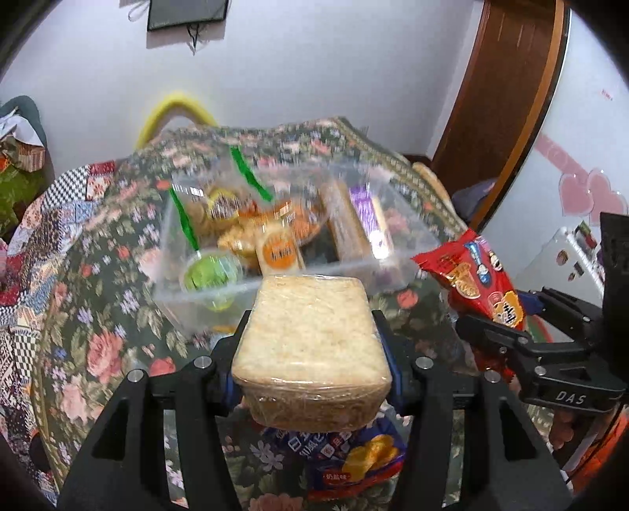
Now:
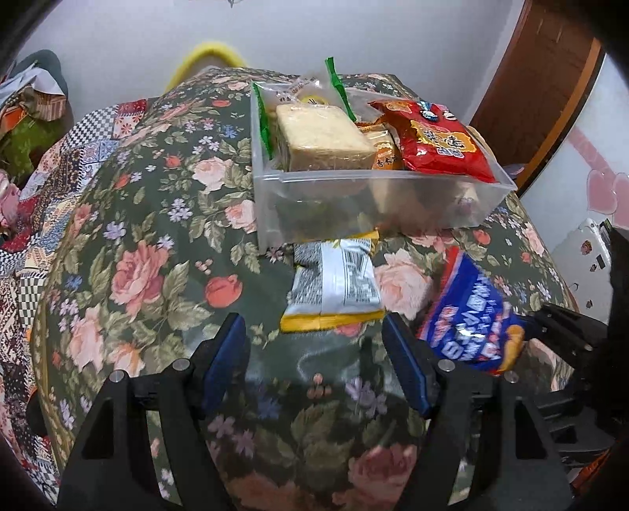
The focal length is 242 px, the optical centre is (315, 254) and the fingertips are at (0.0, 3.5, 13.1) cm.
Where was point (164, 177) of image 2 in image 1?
[117, 268]
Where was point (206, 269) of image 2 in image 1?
[150, 353]
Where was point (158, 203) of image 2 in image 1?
[113, 295]
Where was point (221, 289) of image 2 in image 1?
[160, 369]
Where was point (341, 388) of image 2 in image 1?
[247, 447]
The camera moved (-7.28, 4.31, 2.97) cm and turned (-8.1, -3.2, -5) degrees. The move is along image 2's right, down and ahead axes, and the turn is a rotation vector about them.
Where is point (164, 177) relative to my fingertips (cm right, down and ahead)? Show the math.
Match in image 1: (117, 268)
Lens distortion: too large to triangulate
Depth by eye ≈ 19.9 cm
Right of the camera ≈ -15.1 cm
Down from the camera ≈ -7.7 cm
Offset = (right, down, depth) − fingertips = (-15.1, -7.7, 19.9) − (0.0, 3.5, 13.1) = (-15.1, -11.2, 6.8) cm
Would closing now pinch that exact spot? no
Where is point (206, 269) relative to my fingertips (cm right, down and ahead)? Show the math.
Match in image 1: (150, 353)
Lens distortion: too large to triangulate
Depth by eye ≈ 16.5 cm
Right of the camera ≈ -8.0 cm
Down from the camera ≈ 1.1 cm
Offset = (right, down, depth) − fingertips = (-8.0, 1.1, 16.5) − (0.0, 3.5, 13.1) = (-8.0, -2.4, 3.4) cm
Would closing now pinch that exact spot? no
